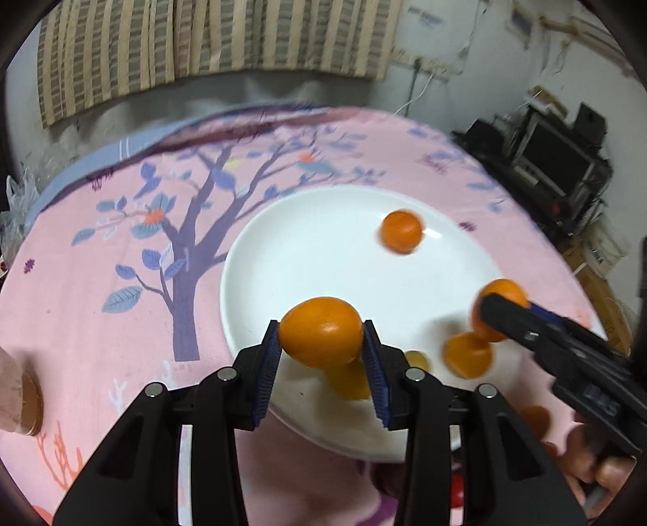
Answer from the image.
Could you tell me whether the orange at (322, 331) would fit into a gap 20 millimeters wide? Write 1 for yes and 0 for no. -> 0
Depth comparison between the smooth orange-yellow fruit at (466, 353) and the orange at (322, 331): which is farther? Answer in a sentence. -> Looking at the smooth orange-yellow fruit at (466, 353) and the orange at (322, 331), the one further back is the smooth orange-yellow fruit.
